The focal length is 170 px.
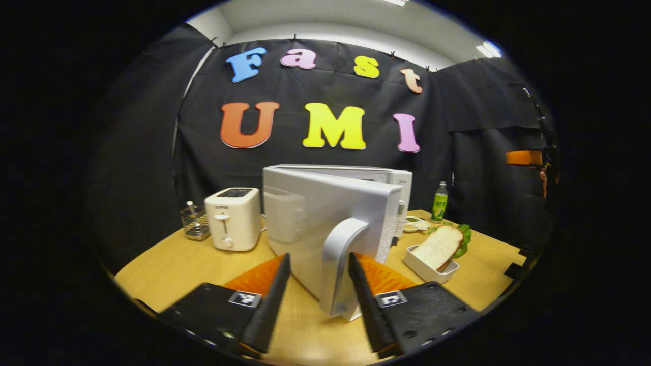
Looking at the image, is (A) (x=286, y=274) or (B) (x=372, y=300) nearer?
(B) (x=372, y=300)

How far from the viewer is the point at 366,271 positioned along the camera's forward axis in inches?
4.02

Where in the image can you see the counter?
(168, 264)

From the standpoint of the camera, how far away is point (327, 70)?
75.2cm

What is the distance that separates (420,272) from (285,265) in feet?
1.05

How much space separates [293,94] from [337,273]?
35.34 inches

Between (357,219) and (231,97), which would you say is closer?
(357,219)

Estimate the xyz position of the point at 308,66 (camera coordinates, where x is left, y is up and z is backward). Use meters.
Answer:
(0.089, 0.812, -0.730)

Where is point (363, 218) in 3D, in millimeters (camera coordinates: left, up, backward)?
(-35, -33, -137)

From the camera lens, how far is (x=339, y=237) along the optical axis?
0.428ft

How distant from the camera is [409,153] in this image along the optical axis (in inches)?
33.52

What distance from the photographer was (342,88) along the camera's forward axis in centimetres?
78.0

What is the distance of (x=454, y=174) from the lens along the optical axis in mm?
858

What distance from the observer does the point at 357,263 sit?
0.377 ft

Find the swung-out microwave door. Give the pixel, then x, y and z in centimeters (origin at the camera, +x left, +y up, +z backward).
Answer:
[315, 223], at (1.0, -5.2, -18.8)

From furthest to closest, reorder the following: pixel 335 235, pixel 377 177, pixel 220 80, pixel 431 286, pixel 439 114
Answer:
pixel 439 114
pixel 220 80
pixel 377 177
pixel 335 235
pixel 431 286

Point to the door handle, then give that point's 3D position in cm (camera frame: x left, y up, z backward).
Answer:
(343,264), at (-1.8, -8.0, -12.9)

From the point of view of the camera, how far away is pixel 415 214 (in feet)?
2.37

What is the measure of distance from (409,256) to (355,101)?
880 millimetres

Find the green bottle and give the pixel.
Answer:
(439, 201)

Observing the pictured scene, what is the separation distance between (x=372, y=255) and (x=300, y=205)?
0.386 ft
